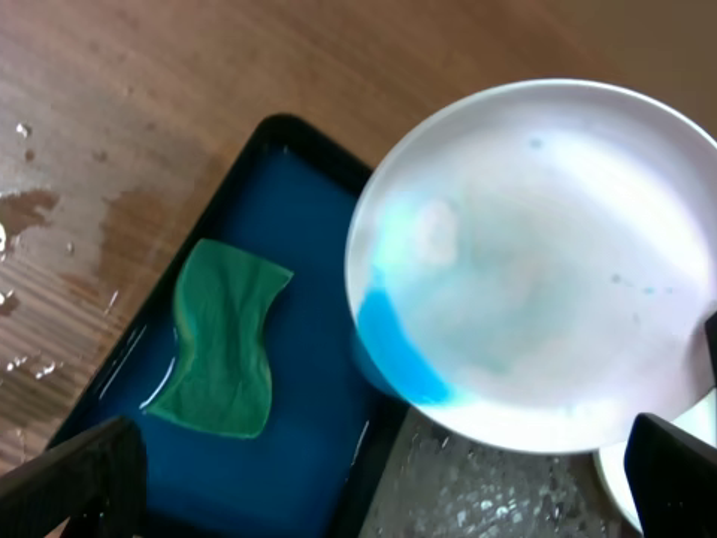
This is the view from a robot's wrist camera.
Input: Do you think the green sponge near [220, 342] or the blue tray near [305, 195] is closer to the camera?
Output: The green sponge is nearer.
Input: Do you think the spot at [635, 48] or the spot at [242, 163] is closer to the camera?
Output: The spot at [242, 163] is nearer.
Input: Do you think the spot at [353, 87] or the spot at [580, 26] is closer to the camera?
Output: The spot at [353, 87] is nearer.
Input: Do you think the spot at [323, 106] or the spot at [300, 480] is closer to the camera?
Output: The spot at [300, 480] is nearer.
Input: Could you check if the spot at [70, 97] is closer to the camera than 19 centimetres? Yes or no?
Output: no
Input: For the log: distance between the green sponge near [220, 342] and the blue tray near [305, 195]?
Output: My estimate is 13.0 centimetres.
